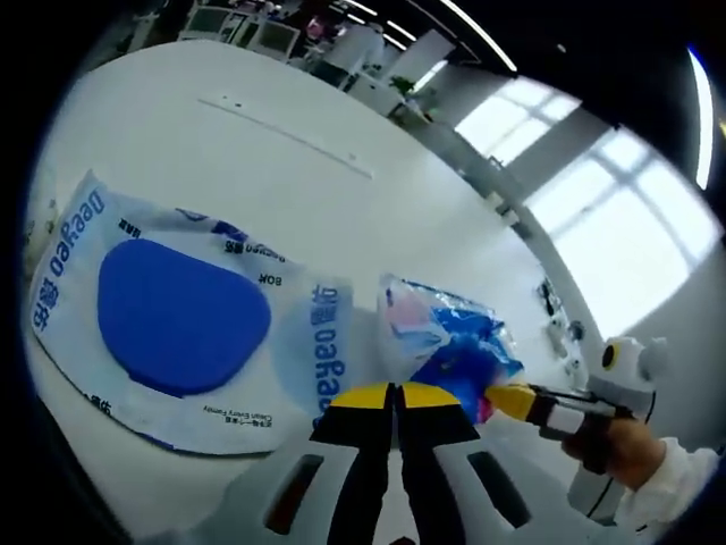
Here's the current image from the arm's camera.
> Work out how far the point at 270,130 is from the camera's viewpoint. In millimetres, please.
237mm, roughly.
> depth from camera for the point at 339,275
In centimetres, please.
Roughly 18.8cm from the viewpoint.
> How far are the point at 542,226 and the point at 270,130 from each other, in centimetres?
Looks like 255.3cm.
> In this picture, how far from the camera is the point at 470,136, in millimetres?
It's 3190mm away.
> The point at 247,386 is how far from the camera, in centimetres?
The depth is 9.4cm.
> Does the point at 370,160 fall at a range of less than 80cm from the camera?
yes
